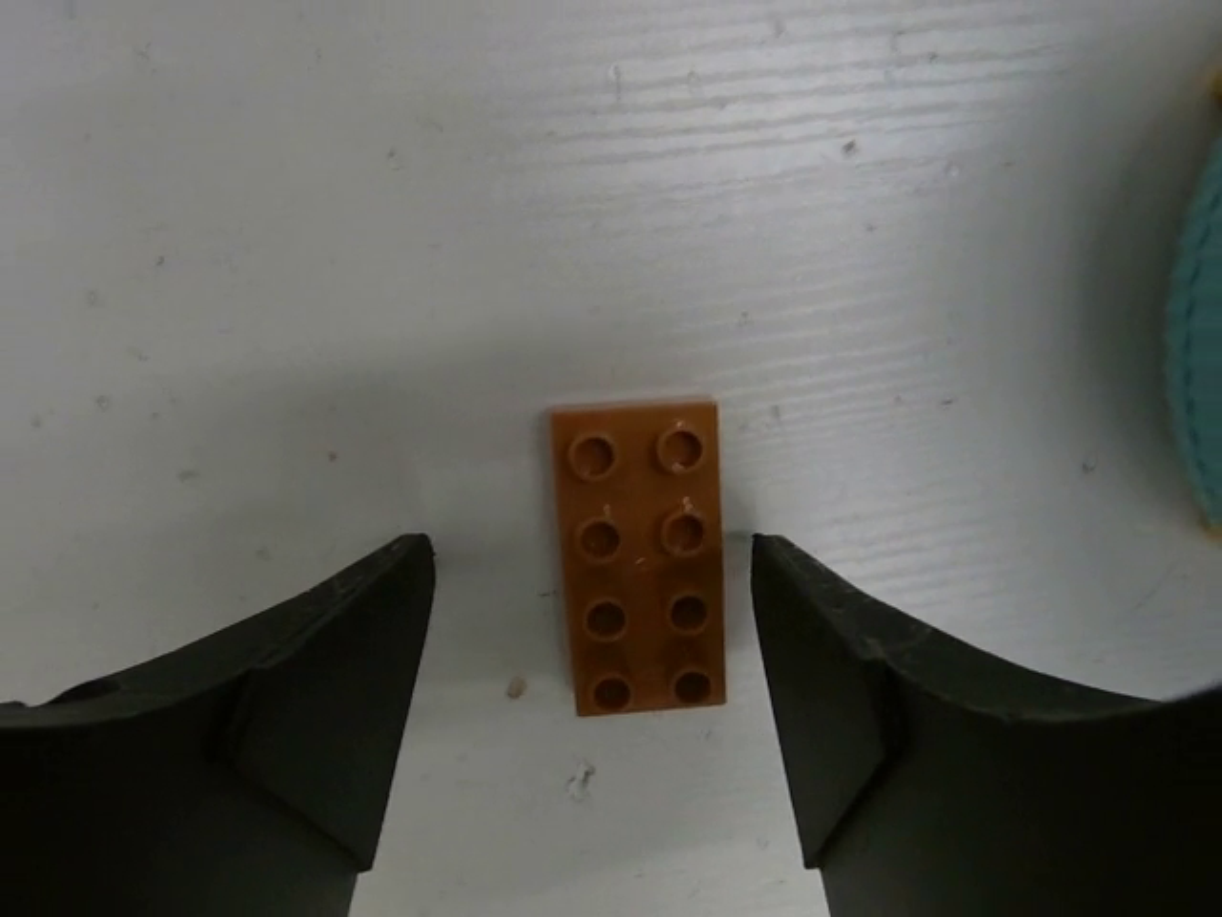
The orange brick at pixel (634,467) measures 3.1 centimetres across.
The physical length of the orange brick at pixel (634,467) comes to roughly 6.3 centimetres.
